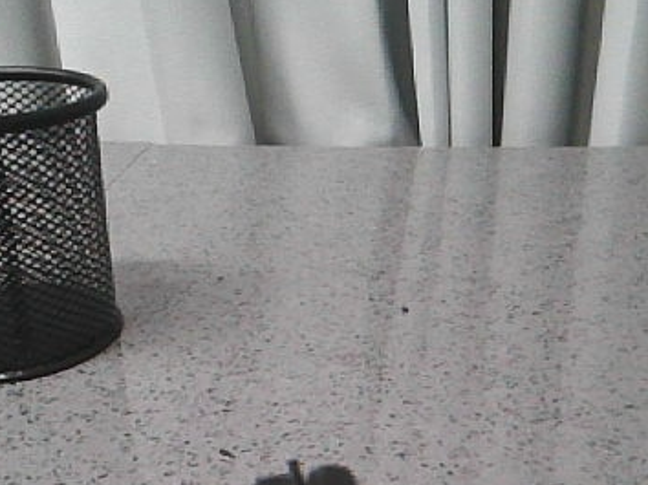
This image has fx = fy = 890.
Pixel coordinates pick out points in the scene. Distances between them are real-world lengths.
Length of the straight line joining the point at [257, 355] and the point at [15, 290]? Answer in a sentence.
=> It comes to 0.090 m.
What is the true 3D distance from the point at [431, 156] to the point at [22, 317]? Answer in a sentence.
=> I get 0.320 m.
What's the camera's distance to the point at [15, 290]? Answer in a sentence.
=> The camera is 0.311 m from the point at [15, 290].
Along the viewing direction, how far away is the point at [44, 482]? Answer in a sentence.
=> It's 0.264 m away.
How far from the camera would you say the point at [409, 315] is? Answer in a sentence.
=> It's roughly 0.365 m from the lens.
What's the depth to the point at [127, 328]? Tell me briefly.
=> 0.358 m, roughly.
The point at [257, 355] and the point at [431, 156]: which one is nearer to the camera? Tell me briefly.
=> The point at [257, 355], it seems.
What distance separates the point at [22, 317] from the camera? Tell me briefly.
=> Looks like 0.315 m.
